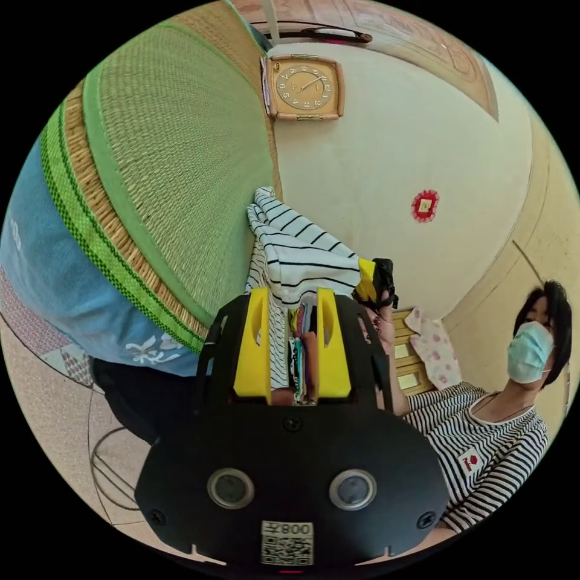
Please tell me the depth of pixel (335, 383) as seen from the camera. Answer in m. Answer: 0.064 meters
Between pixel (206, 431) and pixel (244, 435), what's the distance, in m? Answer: 0.014 meters
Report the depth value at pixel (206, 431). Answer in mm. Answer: 42 millimeters
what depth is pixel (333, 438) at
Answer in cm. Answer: 4.2 centimeters
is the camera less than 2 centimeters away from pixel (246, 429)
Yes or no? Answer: No
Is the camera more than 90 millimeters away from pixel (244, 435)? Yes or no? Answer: No
